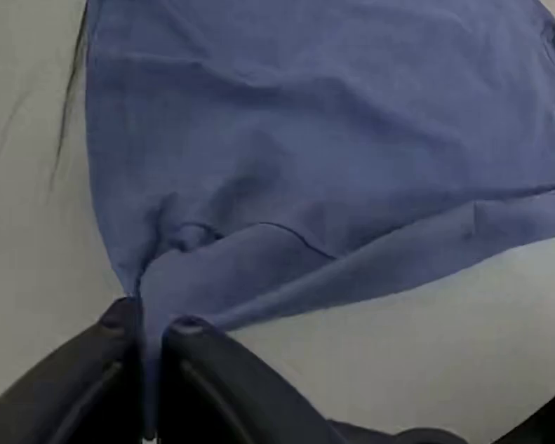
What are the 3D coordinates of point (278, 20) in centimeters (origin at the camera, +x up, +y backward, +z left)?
(14.2, -26.4, -0.7)

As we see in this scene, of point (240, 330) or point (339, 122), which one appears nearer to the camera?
point (240, 330)

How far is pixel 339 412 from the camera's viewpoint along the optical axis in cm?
20.8

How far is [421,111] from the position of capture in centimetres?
28.7

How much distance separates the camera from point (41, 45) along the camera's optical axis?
0.188 m

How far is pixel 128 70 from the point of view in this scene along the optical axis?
0.666 ft

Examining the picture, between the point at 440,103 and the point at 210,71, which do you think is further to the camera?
the point at 440,103

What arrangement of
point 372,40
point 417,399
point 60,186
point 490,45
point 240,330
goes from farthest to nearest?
point 490,45 → point 372,40 → point 417,399 → point 240,330 → point 60,186

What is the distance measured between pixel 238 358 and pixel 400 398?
18.3 cm

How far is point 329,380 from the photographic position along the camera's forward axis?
211mm

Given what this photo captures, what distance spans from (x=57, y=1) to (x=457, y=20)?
37.3 cm

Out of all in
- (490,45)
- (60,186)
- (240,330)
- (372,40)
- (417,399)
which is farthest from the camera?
(490,45)

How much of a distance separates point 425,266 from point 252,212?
12.2 cm

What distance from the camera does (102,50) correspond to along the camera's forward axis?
0.201 metres

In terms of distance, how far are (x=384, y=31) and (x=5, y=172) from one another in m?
0.301

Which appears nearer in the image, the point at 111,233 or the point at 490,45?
the point at 111,233

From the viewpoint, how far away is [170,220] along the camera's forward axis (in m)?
0.186

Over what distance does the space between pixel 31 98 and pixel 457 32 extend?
0.382 meters

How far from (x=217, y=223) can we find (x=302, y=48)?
0.145 m

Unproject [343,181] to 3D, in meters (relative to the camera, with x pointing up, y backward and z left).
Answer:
(0.023, -0.237, -0.039)

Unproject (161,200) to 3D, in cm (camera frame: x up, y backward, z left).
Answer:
(1.0, -18.8, 5.6)

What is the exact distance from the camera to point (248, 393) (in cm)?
7.4

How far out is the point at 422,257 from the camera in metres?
0.249
